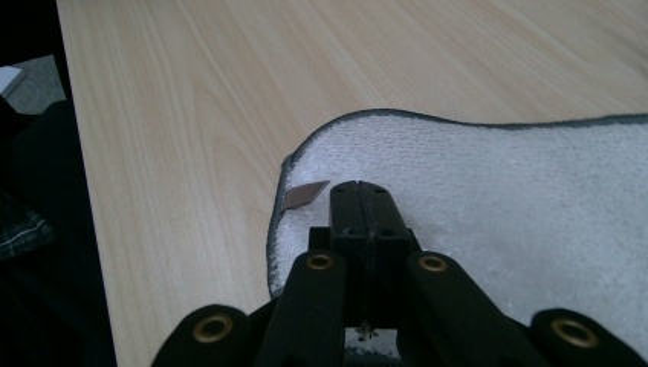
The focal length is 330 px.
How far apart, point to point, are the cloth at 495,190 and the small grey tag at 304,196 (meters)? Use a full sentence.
The estimated distance from the small grey tag at 304,196 to the cloth at 495,190 is 0.076 meters.
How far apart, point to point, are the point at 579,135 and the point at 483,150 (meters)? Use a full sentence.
The estimated distance from the point at 483,150 to the point at 579,135 is 0.037 meters.
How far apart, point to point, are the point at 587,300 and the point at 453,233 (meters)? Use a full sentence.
The estimated distance from the point at 453,233 to the point at 587,300 is 0.046 meters.
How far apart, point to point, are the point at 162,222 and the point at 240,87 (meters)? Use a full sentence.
The estimated distance from the point at 240,87 to the point at 162,222 is 0.078 meters.
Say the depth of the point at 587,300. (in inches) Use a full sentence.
From the lens, the point at 587,300 is about 4.2 inches away.
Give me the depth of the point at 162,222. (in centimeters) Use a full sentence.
From the lens, the point at 162,222 is about 14.8 centimeters away.
